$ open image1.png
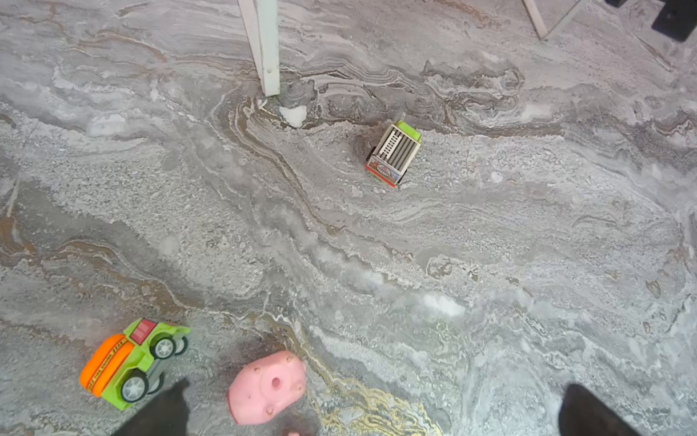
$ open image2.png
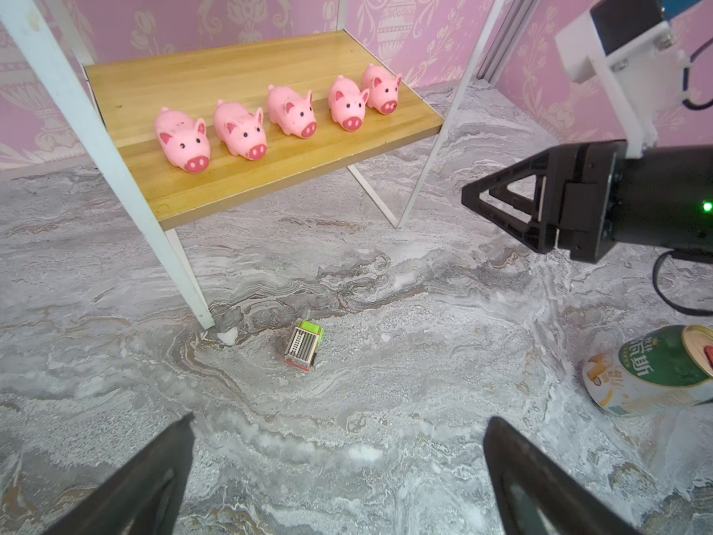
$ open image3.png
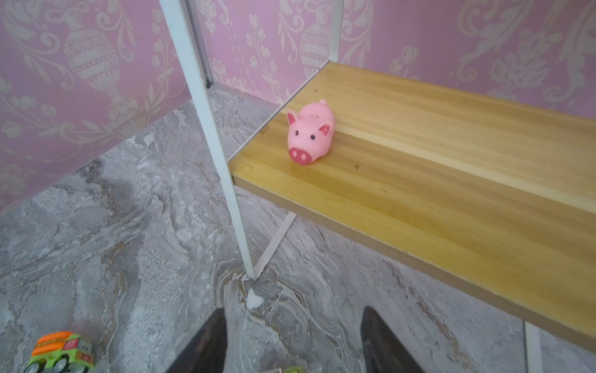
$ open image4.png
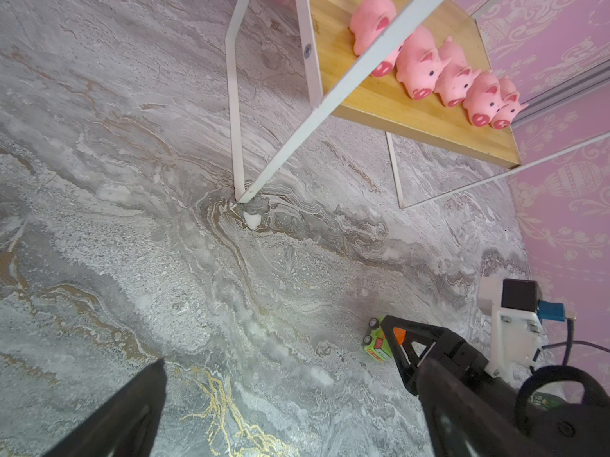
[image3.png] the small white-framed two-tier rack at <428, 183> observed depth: 162 millimeters
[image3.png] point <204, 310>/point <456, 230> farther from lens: point <204, 310>
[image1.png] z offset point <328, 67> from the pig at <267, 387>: 86 millimeters
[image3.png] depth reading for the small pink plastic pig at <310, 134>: 158 millimeters
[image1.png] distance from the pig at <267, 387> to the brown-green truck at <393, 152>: 162 millimeters
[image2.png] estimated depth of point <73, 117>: 124 millimeters
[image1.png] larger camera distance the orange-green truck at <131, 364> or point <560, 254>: point <560, 254>
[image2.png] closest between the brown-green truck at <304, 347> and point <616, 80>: point <616, 80>
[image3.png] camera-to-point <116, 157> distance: 415 millimeters
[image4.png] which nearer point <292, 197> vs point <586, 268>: point <292, 197>
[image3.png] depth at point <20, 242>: 307 millimeters
